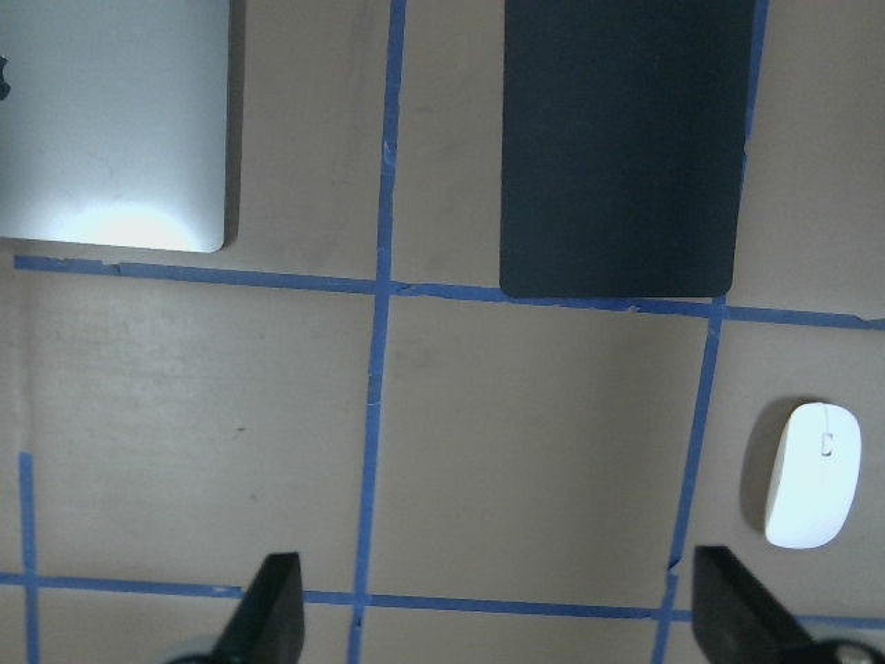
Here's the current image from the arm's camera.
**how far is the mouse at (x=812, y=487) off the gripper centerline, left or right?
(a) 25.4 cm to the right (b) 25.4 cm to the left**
(a)

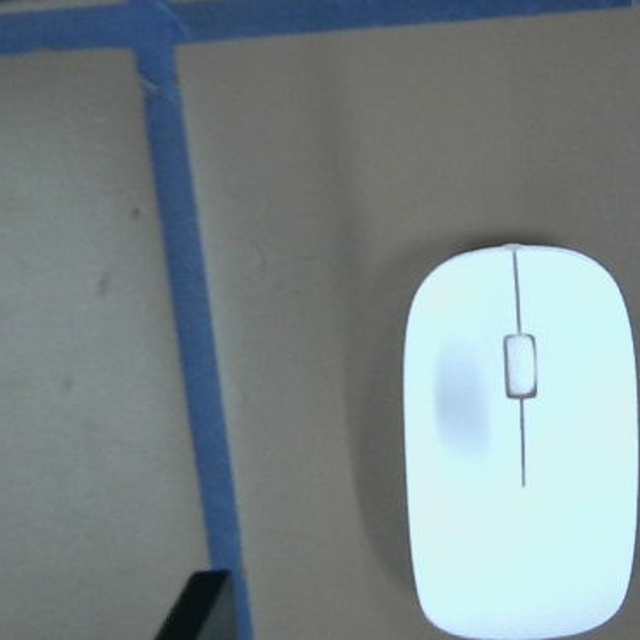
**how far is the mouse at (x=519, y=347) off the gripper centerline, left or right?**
1.4 cm to the right.

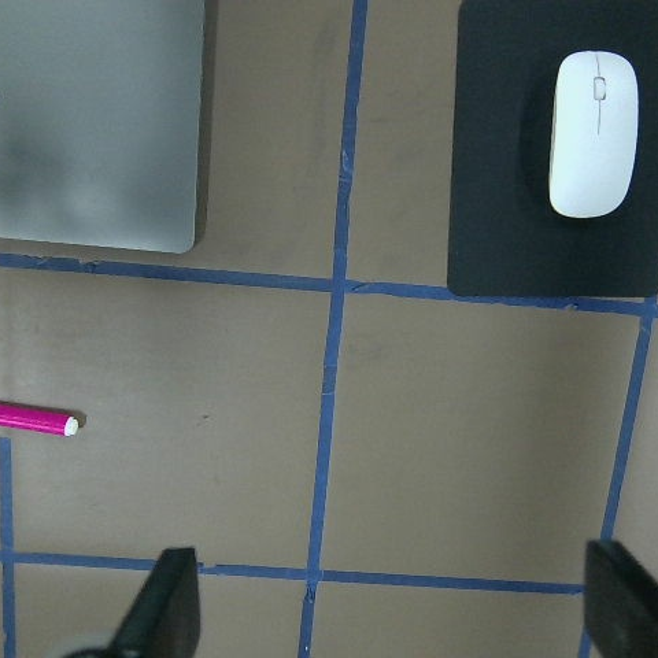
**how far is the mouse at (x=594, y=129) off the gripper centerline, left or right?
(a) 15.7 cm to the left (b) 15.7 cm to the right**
(b)

